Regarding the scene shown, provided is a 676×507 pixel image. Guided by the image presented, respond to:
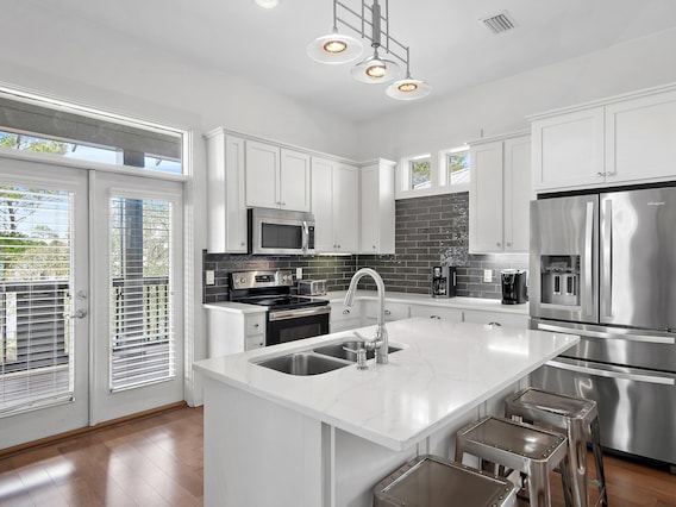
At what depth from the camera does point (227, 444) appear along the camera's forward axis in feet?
5.83

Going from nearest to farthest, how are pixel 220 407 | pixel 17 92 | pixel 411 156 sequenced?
pixel 220 407
pixel 17 92
pixel 411 156

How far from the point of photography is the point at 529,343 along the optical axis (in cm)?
225

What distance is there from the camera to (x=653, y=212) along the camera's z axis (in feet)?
9.22

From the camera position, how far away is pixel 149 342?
3.78 metres

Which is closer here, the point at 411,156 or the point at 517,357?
the point at 517,357

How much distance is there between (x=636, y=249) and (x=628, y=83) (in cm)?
164

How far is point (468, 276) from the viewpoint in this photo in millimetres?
4589

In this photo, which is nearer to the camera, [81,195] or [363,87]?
[81,195]

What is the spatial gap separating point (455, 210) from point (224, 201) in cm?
240

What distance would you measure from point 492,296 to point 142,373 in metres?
3.31

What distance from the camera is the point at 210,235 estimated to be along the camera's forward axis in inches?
160

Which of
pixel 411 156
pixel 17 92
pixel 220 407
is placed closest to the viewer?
pixel 220 407

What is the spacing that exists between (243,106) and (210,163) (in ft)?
2.52

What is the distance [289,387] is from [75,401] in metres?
2.68

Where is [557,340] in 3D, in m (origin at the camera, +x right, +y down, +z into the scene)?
(1.15, 0.46, 2.32)

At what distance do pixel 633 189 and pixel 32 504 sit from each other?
4154 mm

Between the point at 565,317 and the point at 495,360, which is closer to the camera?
the point at 495,360

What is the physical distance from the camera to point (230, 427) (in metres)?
1.77

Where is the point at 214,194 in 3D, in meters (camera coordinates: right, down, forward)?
(-1.12, -0.54, 4.00)

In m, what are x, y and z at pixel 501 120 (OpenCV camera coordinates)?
(1.62, -1.31, 4.38)

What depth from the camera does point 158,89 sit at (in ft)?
12.3

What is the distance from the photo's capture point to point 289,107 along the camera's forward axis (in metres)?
4.87
